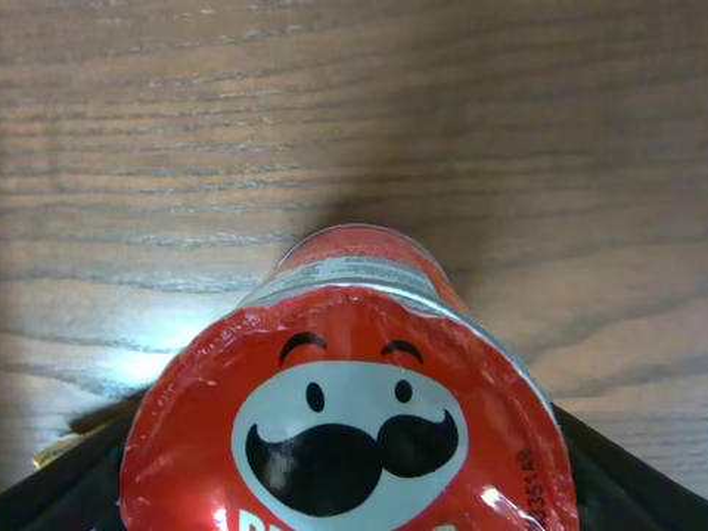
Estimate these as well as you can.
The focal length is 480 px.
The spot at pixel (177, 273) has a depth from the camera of 17 cm.
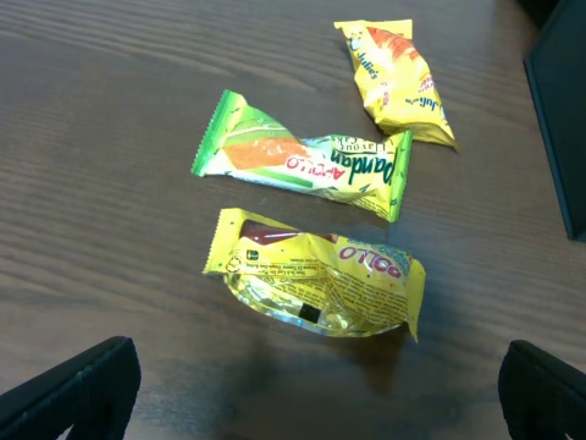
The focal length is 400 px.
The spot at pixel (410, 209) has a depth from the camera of 24 cm.
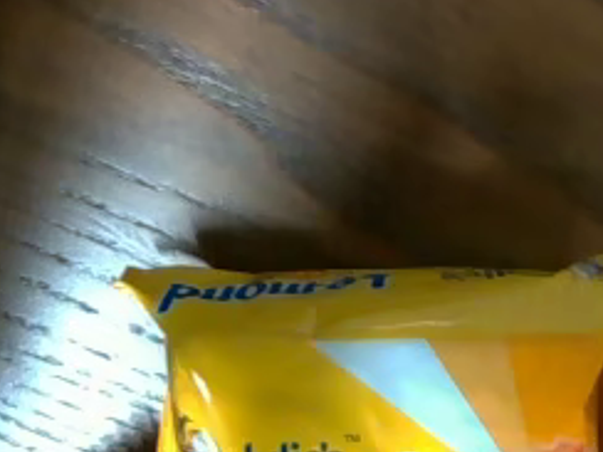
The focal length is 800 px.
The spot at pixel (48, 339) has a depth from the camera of 14 cm.
